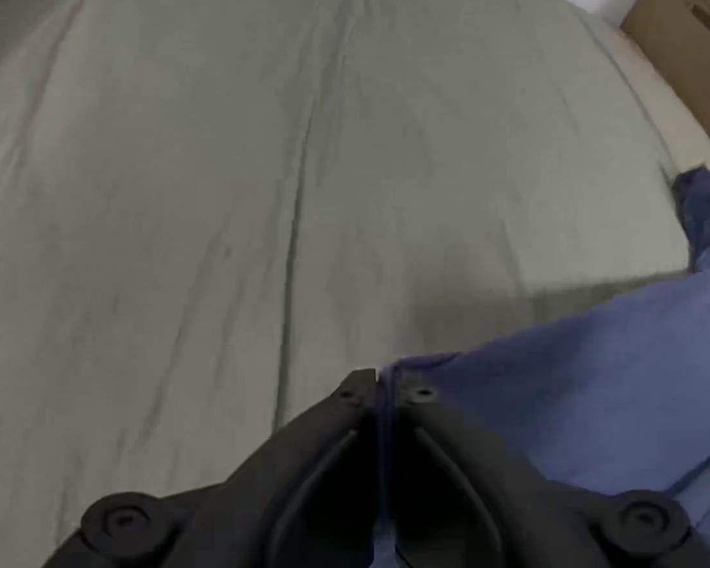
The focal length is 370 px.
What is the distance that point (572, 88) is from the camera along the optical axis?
39.3cm

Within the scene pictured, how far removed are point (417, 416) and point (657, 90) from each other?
881 millimetres

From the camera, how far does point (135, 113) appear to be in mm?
234

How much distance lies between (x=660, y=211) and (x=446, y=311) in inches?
12.84

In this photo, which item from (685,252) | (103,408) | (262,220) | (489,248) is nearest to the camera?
(103,408)

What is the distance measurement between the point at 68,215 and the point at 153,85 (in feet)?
0.44

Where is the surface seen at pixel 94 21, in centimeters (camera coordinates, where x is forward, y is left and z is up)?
(27.5, 30.8, 27.8)

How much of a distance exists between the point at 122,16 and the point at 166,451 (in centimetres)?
43.0

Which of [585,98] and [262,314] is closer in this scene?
[262,314]

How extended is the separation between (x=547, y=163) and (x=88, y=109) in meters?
0.41

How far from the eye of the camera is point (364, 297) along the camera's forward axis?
21.4 cm

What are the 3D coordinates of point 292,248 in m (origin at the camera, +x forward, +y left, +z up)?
(0.218, 0.037, 0.021)

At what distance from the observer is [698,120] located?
21.67 inches

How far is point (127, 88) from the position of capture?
243mm

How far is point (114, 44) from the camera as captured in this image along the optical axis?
10.36 inches

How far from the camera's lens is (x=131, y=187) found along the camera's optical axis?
0.21 m

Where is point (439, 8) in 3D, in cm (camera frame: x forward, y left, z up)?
(40.9, -11.7, 38.7)

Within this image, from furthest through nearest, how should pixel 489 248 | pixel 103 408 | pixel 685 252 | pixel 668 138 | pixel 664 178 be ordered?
1. pixel 668 138
2. pixel 664 178
3. pixel 685 252
4. pixel 489 248
5. pixel 103 408

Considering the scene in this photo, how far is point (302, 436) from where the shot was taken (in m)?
0.08

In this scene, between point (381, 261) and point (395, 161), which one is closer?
point (381, 261)

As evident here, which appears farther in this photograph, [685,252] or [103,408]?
[685,252]

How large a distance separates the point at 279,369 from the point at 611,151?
42.5 cm

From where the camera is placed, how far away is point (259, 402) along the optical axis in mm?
181
